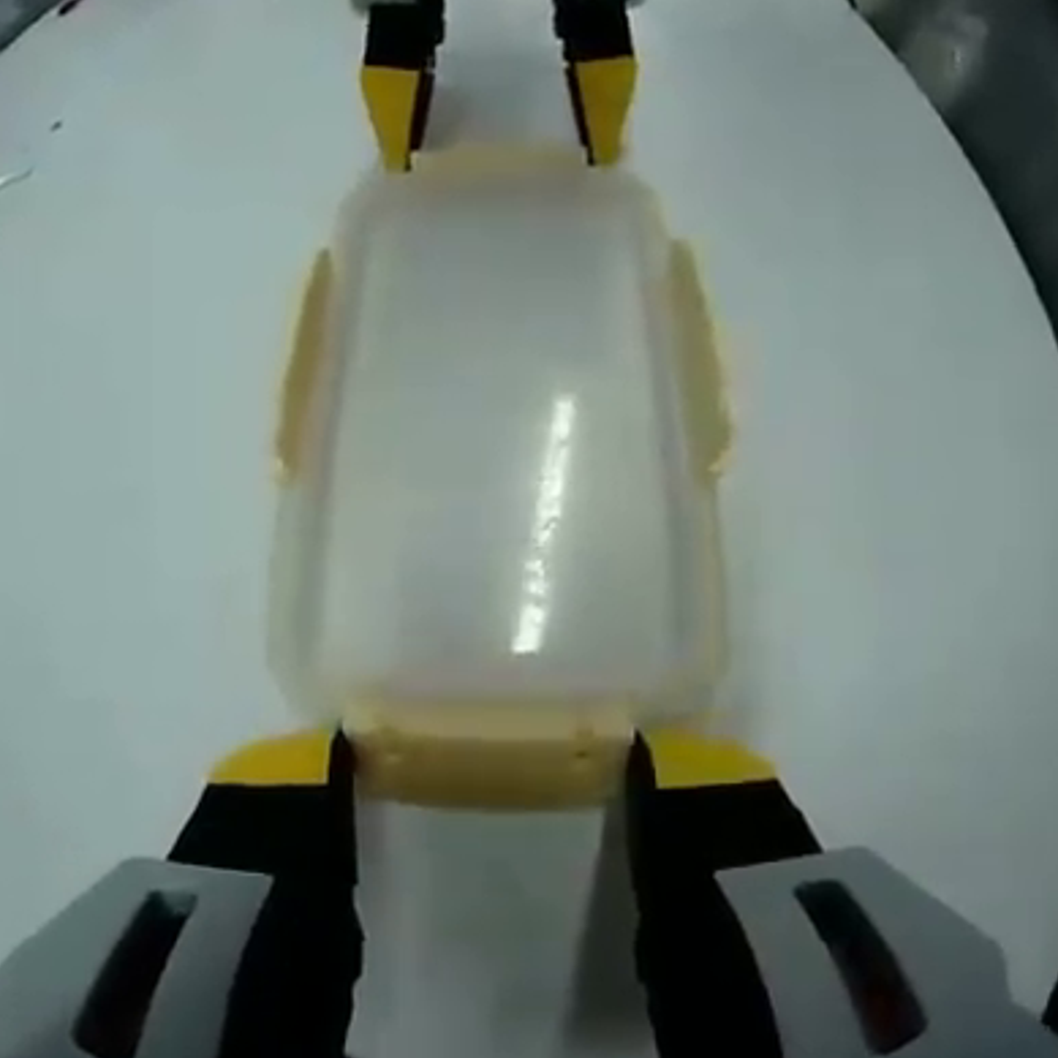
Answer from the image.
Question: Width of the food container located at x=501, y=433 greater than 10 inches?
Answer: Nope.

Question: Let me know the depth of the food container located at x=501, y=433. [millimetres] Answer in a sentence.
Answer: The z-distance from the camera to the food container located at x=501, y=433 is 156 millimetres.

